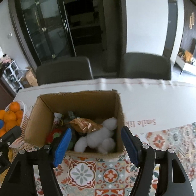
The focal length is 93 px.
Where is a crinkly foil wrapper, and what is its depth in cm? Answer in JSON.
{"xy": [85, 124], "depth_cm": 22.1}
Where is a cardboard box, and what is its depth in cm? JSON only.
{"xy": [72, 99], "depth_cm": 25.0}
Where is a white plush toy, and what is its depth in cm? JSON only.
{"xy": [101, 138], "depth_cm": 22.8}
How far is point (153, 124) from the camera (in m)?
0.303
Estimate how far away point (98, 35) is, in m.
2.299
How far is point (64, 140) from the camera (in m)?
0.091
